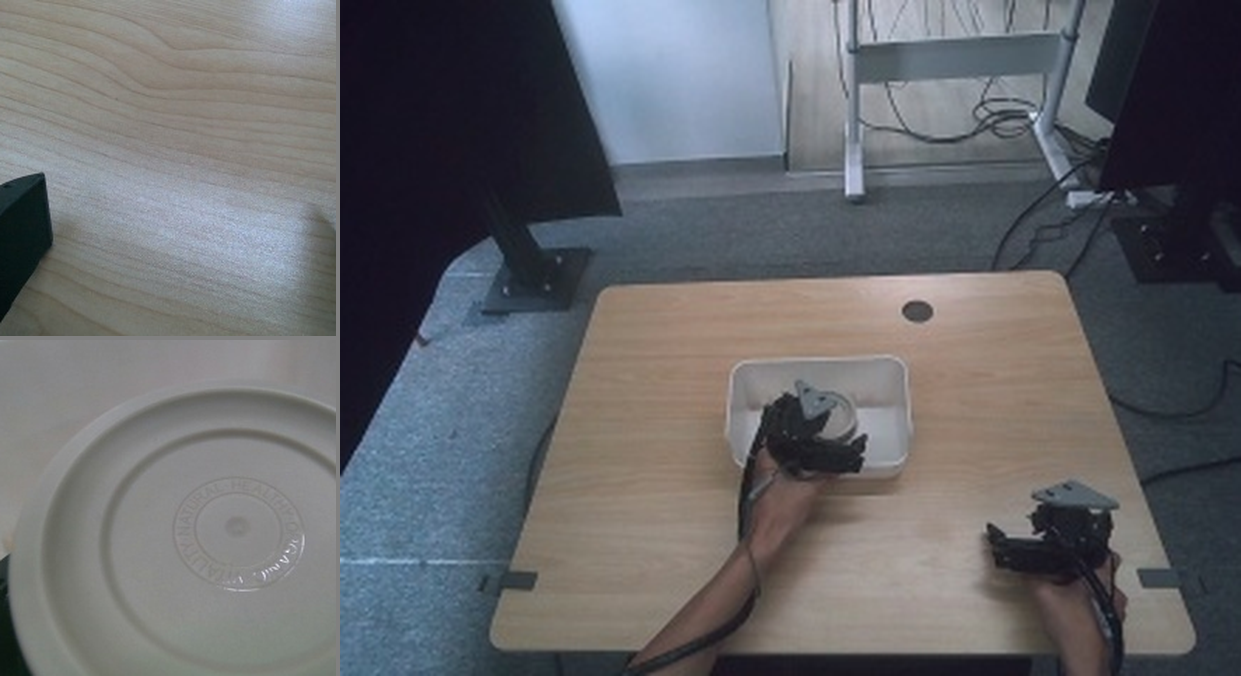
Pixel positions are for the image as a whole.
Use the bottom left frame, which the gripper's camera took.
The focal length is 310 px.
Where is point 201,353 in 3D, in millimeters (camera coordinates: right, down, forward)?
(14, -64, 129)

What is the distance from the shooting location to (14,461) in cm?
12.3

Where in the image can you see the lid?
(244, 546)

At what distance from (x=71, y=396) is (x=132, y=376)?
24 millimetres

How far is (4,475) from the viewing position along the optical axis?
0.408ft

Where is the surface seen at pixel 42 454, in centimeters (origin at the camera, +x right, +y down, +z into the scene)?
(-4.5, -2.0, 12.2)

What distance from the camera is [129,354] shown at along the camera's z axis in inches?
4.55

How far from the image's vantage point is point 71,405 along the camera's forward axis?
0.387 ft

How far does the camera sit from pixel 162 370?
0.125m

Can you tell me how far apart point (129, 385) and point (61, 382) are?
0.025m

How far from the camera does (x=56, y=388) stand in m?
0.112

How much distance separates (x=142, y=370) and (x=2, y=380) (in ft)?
0.154

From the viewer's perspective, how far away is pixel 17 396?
10.9 cm

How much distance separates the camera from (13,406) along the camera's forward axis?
0.110 meters
